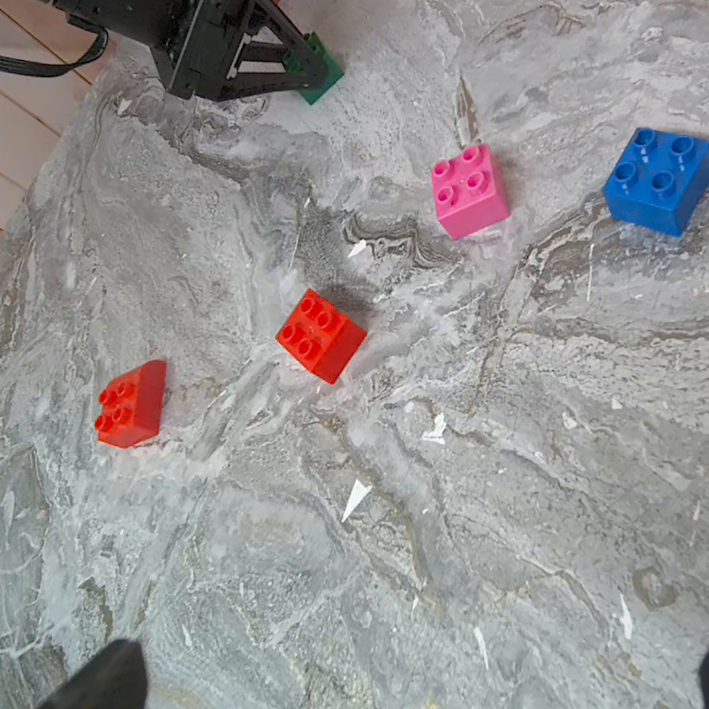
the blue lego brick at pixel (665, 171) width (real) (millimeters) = 36
